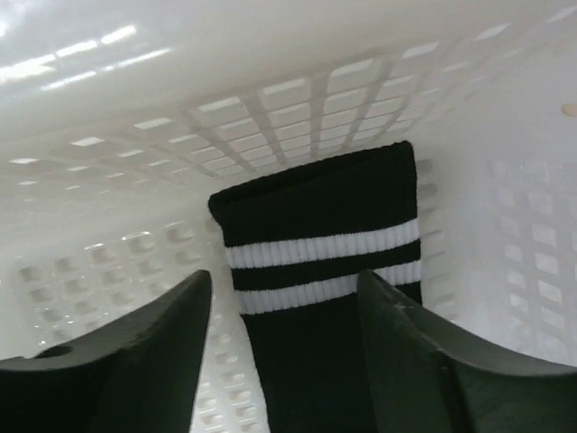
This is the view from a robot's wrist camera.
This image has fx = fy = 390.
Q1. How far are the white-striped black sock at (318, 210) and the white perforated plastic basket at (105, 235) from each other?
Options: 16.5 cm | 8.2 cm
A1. 8.2 cm

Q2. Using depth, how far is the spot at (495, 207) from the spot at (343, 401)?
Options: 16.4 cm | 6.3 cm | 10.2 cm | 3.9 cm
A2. 10.2 cm

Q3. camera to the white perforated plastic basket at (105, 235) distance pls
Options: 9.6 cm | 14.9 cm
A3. 14.9 cm

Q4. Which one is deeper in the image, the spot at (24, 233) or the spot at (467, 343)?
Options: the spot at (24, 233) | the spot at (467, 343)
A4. the spot at (24, 233)

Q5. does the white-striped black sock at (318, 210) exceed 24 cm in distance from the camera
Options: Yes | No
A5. No

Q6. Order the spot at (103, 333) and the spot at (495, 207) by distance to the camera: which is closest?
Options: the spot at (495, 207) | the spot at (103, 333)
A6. the spot at (103, 333)

